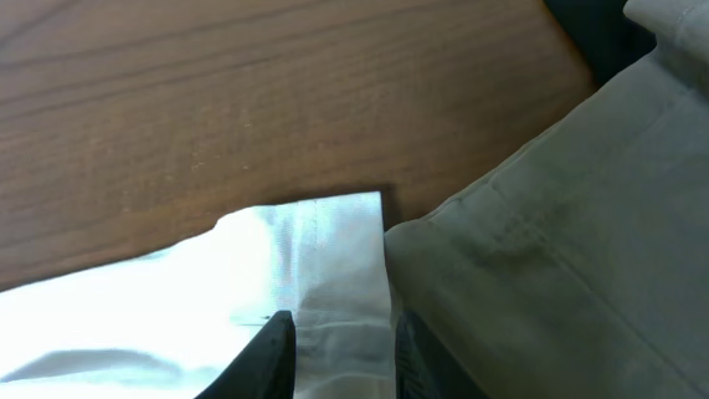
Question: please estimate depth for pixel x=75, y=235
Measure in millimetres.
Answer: 153

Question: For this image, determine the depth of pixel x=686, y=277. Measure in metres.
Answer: 0.097

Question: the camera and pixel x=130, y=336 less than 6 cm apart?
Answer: no

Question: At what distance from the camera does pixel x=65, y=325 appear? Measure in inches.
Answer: 5.3

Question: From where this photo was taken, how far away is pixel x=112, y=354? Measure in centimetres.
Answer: 12.6

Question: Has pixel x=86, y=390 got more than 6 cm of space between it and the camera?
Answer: yes

